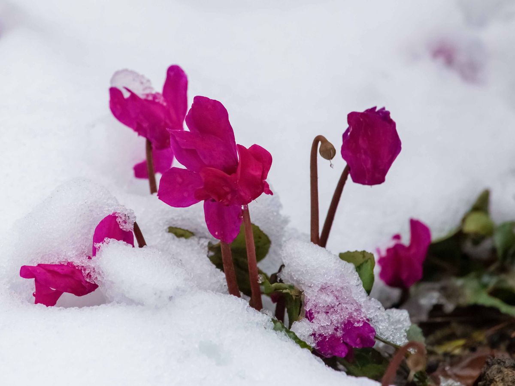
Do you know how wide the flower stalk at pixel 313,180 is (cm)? 0.2 cm
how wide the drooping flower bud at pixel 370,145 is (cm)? 1.3 cm
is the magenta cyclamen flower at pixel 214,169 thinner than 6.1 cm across yes
